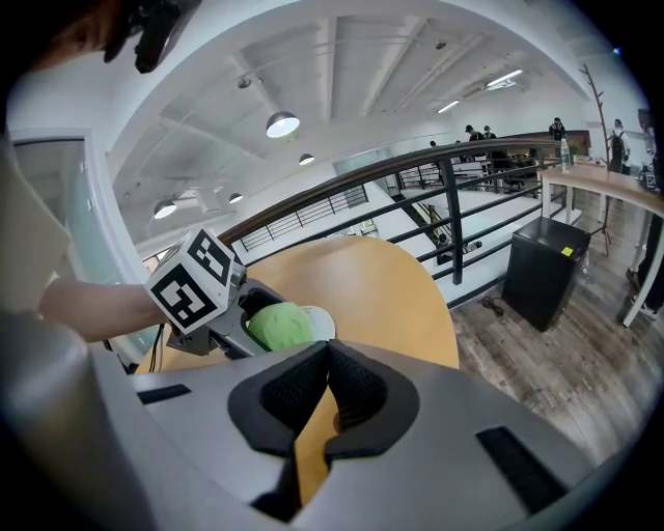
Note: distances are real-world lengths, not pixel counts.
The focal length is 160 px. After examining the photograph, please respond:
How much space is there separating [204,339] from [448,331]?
27.2 cm

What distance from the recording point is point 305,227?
624.2 centimetres

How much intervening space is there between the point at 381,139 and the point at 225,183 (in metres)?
6.352

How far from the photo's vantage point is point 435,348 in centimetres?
13.8

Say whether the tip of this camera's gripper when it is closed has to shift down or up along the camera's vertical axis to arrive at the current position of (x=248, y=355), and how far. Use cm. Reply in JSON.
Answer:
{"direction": "down", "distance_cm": 4.7}

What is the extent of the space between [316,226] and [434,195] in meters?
5.591

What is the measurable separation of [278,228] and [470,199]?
6.551 meters

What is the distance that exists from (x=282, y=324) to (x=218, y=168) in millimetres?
6129

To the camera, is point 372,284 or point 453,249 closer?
point 372,284

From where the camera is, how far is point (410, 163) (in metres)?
0.667

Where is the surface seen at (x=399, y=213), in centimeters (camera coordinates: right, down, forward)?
(167.0, -114.7, 352.1)

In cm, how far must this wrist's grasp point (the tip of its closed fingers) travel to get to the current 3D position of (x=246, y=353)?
9.8

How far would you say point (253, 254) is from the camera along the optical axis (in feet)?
21.440

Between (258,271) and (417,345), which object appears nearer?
(417,345)

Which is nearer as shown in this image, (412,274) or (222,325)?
(222,325)

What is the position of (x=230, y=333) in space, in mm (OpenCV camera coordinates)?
(-104, 76, 137)

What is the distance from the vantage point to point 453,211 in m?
0.744

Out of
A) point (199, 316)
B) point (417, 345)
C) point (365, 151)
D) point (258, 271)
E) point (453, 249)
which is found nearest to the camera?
point (199, 316)

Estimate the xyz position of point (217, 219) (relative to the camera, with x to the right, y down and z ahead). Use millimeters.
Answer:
(-4476, -1618, 5262)

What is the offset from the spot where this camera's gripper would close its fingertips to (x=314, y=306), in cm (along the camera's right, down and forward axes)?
(-2.3, 3.4, 17.8)

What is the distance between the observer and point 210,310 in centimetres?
11.9

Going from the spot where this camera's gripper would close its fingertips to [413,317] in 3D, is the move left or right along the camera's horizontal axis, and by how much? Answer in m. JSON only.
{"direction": "right", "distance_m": 0.115}

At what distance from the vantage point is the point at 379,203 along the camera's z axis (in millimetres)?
4558

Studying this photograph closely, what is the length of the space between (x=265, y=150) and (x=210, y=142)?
89.05 inches

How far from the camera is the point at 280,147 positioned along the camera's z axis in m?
4.909

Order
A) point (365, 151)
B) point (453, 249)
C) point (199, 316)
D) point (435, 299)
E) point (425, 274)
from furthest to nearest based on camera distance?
point (365, 151)
point (453, 249)
point (425, 274)
point (435, 299)
point (199, 316)

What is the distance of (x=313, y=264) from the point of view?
47.4 cm
